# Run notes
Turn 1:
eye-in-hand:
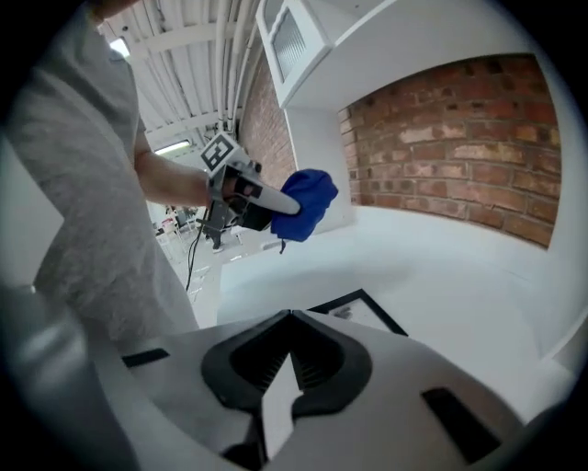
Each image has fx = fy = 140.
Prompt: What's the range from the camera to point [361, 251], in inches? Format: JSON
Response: {"result_in": 14.7}

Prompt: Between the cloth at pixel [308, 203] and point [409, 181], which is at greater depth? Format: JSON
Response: {"result": "point [409, 181]"}

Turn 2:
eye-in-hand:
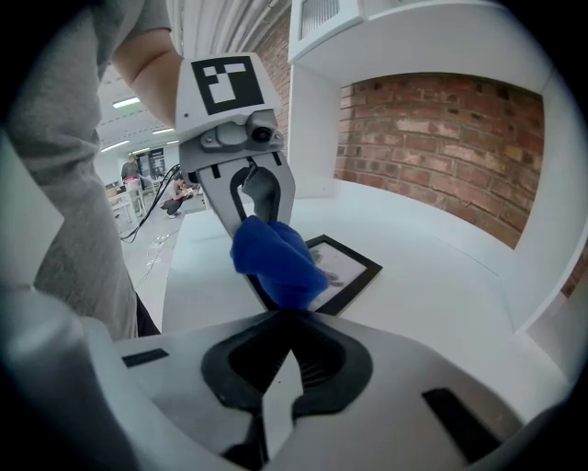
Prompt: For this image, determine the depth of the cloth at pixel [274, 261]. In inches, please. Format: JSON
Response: {"result_in": 3.4}

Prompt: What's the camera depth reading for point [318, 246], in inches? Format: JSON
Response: {"result_in": 8.8}

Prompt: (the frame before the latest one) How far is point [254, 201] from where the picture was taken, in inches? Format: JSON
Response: {"result_in": 7.8}

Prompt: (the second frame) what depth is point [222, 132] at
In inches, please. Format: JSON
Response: {"result_in": 3.5}

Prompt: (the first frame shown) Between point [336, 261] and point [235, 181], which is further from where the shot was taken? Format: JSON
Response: {"result": "point [336, 261]"}

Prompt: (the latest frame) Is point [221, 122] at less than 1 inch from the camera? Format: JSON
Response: {"result": false}

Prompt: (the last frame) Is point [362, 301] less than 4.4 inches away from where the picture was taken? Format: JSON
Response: {"result": false}

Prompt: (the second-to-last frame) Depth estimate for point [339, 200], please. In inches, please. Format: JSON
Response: {"result_in": 22.7}

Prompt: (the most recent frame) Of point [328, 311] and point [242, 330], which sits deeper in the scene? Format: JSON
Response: {"result": "point [328, 311]"}

